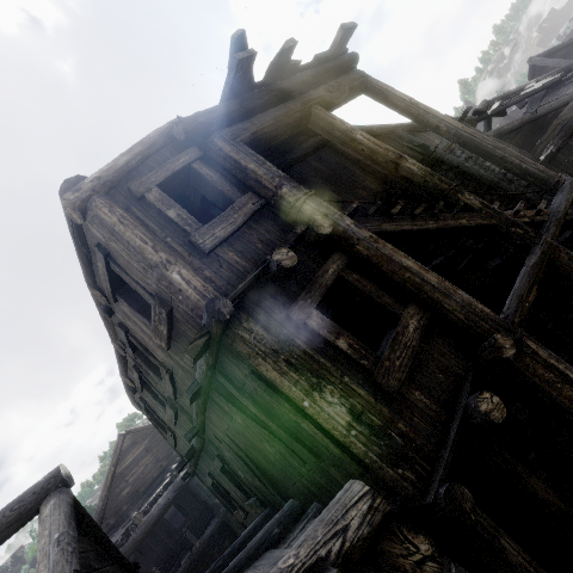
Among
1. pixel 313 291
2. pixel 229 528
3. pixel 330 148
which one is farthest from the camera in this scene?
pixel 229 528

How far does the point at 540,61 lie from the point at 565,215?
2297cm

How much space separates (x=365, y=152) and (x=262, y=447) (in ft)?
17.4

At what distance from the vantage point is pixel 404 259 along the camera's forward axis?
206 inches

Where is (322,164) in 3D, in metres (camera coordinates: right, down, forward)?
(0.95, -3.22, 9.74)

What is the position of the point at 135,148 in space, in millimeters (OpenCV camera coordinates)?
(-2261, -2078, 5671)

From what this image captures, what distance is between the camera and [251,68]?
6053 mm

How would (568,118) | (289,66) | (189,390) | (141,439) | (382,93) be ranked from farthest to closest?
(141,439) > (568,118) > (382,93) > (289,66) > (189,390)

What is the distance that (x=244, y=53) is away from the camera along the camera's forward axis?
224 inches

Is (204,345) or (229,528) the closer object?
(204,345)

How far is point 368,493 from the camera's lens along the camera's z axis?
3.24 meters

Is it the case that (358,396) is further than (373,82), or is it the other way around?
(373,82)

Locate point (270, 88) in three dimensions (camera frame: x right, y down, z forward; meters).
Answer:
(-0.30, -3.65, 6.79)

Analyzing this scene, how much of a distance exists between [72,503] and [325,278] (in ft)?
17.5

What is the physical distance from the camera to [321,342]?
4.56m

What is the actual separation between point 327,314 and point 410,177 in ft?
9.46

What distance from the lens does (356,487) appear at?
10.8ft

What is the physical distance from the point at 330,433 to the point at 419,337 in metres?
1.61

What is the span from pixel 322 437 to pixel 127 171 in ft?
14.4

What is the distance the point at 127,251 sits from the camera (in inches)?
190

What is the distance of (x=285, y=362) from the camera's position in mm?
4216

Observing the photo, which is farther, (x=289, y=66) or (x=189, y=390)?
(x=289, y=66)

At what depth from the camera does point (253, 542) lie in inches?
193
